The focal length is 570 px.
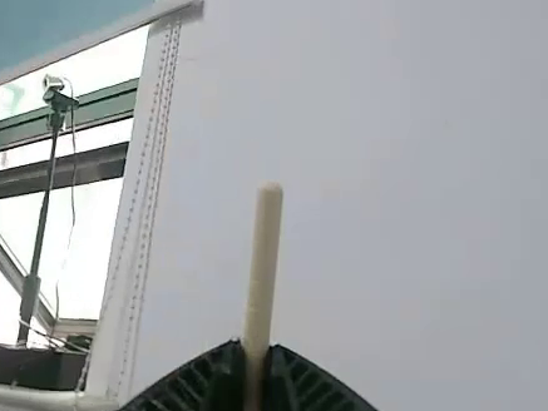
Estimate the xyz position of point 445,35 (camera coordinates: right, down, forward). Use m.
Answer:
(0.162, -0.159, 0.546)

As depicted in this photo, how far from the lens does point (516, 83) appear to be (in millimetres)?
489

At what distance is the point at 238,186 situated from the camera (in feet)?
2.104

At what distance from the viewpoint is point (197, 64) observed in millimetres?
730

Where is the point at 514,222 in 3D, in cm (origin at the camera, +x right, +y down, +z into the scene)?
(19.3, 1.4, 45.9)

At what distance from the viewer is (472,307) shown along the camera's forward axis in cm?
46.6

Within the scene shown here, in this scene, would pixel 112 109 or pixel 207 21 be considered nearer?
pixel 207 21

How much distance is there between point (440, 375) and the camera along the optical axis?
466 mm

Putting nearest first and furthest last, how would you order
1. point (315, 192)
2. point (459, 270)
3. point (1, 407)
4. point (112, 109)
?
point (459, 270) → point (315, 192) → point (1, 407) → point (112, 109)

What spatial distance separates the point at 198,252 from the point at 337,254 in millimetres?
181

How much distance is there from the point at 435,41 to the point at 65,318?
0.664 meters

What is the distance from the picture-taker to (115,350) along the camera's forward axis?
0.676 m

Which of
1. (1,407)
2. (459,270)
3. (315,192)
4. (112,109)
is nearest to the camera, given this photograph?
(459,270)

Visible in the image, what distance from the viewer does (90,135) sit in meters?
0.988

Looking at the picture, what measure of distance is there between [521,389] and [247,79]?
0.436m

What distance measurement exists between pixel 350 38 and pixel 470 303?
304mm

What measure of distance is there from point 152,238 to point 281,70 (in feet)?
0.836

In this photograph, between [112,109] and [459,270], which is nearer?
[459,270]

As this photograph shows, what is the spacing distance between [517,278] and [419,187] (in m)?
0.117

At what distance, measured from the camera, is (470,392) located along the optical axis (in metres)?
0.450

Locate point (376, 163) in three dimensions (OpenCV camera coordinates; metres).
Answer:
(0.099, -0.040, 0.548)

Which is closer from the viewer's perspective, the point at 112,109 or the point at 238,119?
the point at 238,119

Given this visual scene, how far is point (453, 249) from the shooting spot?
48.7 centimetres
